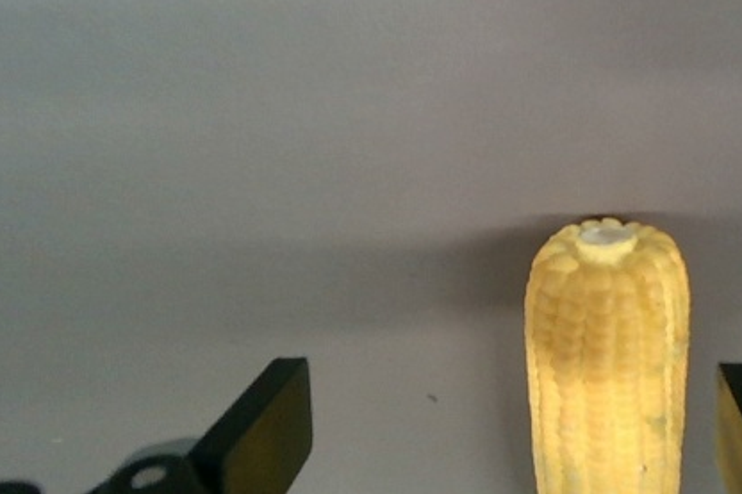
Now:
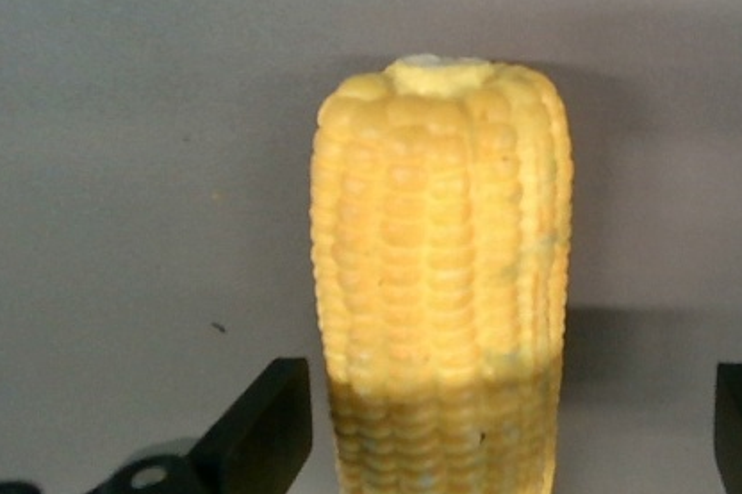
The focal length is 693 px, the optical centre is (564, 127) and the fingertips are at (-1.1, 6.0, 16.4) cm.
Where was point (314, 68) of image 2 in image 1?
[510, 223]
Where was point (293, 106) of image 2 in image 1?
[493, 249]
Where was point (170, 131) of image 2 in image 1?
[400, 271]
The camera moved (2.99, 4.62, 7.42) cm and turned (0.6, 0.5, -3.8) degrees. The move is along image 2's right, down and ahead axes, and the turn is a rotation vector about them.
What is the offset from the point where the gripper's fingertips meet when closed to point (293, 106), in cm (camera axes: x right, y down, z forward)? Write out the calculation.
Match in image 1: (493, 249)
Lens distortion: small
Without the rotation = (493, 249) rotated by (-0.6, -0.5, 3.8) degrees = (479, 251)
Shift in x = 479 - 293 = 186 px
Pixels from centre = 479 - 564 = -85 px
Depth = (focal length * move right - pixels from centre * move ahead) / shift = (693 * 2.99 - (-85) * 7.42) / 186 = (2072.07 - (-630.7)) / 186 = 2702.77 / 186 = 14.5 cm
Right of the camera = (x - centre x) * depth / focal length = (293 - 564) * 14.5 / 693 = -5.7 cm
Down from the camera = (y - centre y) * depth / focal length = (106 - 127) * 14.5 / 693 = -0.4 cm
From the fingertips = (right, down, depth) - fingertips = (-5.7, -0.4, 14.5) - (-1.1, 6.0, 16.4) = (-4.6, -6.4, -1.9) cm
Would closing now pinch that exact spot? no
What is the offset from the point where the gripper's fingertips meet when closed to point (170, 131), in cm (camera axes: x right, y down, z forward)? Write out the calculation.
Match in image 1: (400, 271)
Lens distortion: small
Without the rotation = (400, 271) rotated by (-0.6, -0.5, 3.8) degrees = (384, 267)
Shift in x = 384 - 170 = 214 px
Pixels from centre = 384 - 564 = -180 px
Depth = (focal length * move right - pixels from centre * move ahead) / shift = (693 * 2.99 - (-180) * 7.42) / 214 = (2072.07 - (-1335.6)) / 214 = 3407.67 / 214 = 15.9 cm
Right of the camera = (x - centre x) * depth / focal length = (170 - 564) * 15.9 / 693 = -9.0 cm
Down from the camera = (y - centre y) * depth / focal length = (131 - 127) * 15.9 / 693 = 0.1 cm
From the fingertips = (right, down, depth) - fingertips = (-9.0, 0.1, 15.9) - (-1.1, 6.0, 16.4) = (-7.9, -5.9, -0.5) cm
Would closing now pinch that exact spot? no
